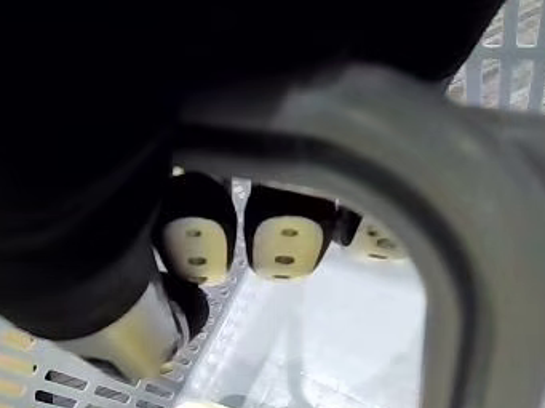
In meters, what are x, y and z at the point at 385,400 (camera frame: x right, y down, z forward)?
(0.080, 0.137, 0.334)

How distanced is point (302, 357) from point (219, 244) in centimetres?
29.6

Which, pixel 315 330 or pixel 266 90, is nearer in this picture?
pixel 266 90

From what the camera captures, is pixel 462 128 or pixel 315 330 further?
pixel 315 330

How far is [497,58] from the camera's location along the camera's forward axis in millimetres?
267

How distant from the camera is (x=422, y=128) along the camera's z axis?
0.060m

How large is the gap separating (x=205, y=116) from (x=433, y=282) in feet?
0.117

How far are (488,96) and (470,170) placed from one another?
239mm

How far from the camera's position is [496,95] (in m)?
0.276

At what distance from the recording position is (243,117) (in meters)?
0.064

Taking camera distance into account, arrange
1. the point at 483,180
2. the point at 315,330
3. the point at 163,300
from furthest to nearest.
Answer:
the point at 315,330 > the point at 163,300 > the point at 483,180

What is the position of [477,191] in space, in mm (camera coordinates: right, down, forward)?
(22, -1, 59)

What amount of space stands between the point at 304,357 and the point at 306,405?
3.7 cm

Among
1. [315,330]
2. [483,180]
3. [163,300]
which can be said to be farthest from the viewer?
[315,330]

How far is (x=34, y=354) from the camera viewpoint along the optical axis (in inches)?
10.55

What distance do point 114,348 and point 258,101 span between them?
0.183 feet

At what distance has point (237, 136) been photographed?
2.57 inches

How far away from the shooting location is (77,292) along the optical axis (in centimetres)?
6.5

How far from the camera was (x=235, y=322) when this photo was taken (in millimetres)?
404

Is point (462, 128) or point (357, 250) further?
point (357, 250)

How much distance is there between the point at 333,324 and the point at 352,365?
1.37 inches

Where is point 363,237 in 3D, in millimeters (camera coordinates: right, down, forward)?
(19, 7, 107)

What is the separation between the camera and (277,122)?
0.210 ft
